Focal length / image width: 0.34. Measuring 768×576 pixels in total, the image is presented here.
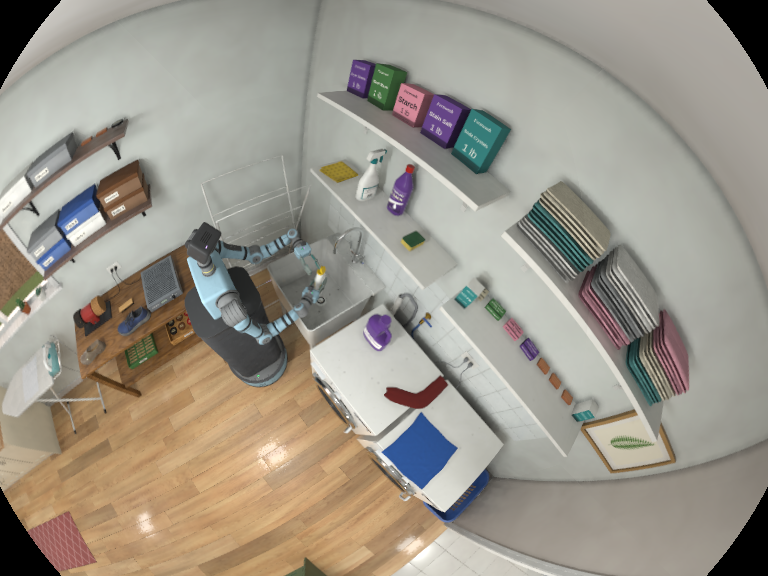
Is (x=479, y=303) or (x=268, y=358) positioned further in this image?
(x=268, y=358)

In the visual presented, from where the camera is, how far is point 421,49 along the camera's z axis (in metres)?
0.701

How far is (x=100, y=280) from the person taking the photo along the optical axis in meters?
1.083

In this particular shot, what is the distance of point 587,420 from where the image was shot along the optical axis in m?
0.872

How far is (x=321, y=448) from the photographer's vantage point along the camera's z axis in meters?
1.801

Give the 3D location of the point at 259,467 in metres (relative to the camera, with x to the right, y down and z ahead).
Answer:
(-0.999, 1.440, 1.577)

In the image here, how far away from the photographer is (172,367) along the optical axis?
175.7 cm

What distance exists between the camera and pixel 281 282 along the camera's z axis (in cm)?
183.0

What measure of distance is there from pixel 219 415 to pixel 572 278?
245.9 cm

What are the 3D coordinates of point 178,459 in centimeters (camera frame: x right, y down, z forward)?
(-173.4, 144.7, 136.6)

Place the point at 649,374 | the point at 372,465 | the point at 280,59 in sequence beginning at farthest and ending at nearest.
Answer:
the point at 372,465, the point at 280,59, the point at 649,374

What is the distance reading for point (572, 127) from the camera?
0.514m

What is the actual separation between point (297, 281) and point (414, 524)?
2.300m

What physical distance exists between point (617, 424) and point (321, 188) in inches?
90.15

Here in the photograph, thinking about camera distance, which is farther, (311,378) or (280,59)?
(311,378)

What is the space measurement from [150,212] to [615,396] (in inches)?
106.52

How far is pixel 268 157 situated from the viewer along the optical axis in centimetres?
157.9

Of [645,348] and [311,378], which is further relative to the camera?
[311,378]

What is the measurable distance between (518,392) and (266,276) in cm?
243.0

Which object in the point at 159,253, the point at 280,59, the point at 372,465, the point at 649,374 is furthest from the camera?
the point at 372,465

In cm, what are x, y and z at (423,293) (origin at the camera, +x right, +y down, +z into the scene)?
(22.2, 3.1, 145.7)

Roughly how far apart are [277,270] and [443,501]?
1798 mm

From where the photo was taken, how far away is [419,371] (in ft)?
4.853
